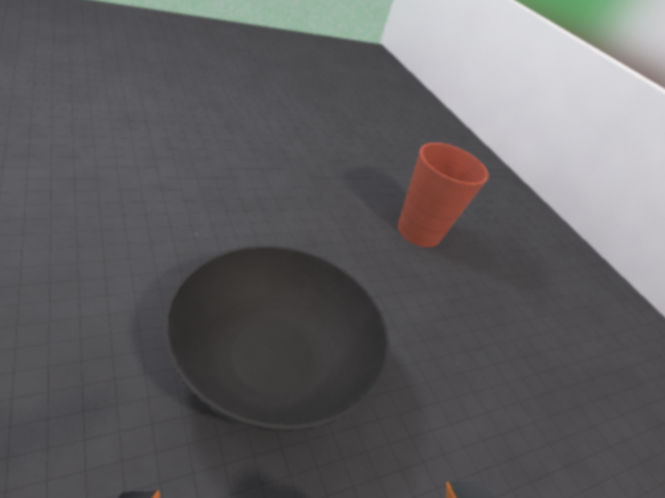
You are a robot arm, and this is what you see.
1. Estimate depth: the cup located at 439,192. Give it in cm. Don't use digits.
fifty-four centimetres
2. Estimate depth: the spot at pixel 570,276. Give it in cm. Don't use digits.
sixty-five centimetres
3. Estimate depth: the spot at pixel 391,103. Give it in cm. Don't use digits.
ninety-five centimetres
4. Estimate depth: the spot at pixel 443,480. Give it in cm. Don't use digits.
thirty-seven centimetres
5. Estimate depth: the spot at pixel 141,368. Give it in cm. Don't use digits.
thirty-eight centimetres
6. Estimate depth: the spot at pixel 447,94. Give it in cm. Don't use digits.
one hundred two centimetres
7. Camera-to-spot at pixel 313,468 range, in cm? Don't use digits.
thirty-five centimetres
